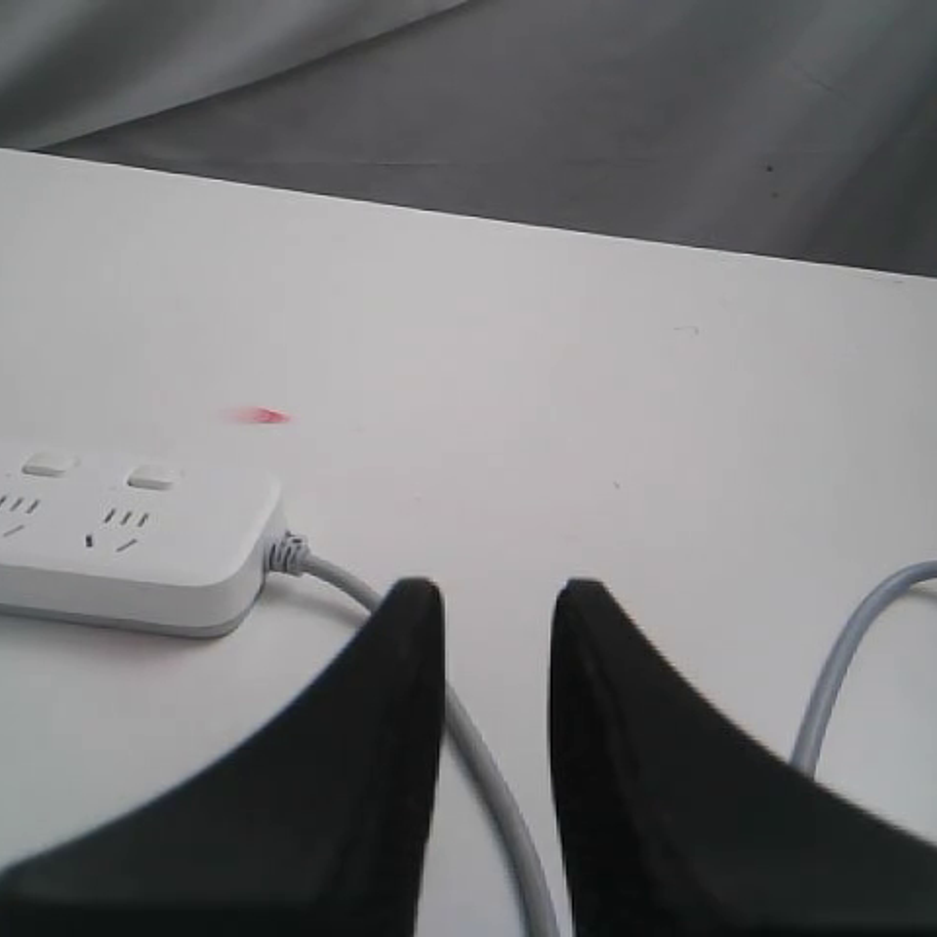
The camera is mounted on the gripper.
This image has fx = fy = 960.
(1) Along the approach axis, how far is the power strip near <118, 541> ahead of the jaws? (in inches) Digits only.
Solution: 8.4
(2) left shift needed to align gripper with the power strip near <118, 541>? Yes or no?
Solution: yes
